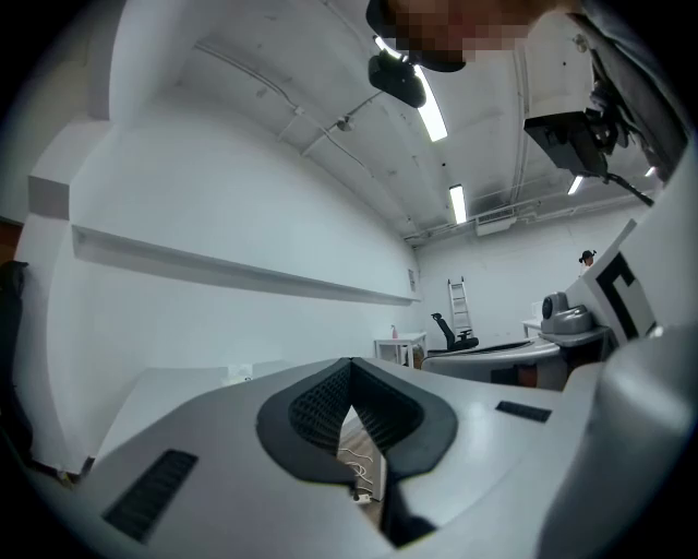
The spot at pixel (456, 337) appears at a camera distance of 353.4 centimeters.
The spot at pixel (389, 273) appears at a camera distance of 308.2 centimeters.
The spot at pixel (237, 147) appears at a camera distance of 112.2 centimeters.
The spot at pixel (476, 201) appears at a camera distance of 291.7 centimeters.
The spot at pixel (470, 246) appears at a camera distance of 368.9 centimeters.
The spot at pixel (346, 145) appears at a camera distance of 192.3 centimeters.
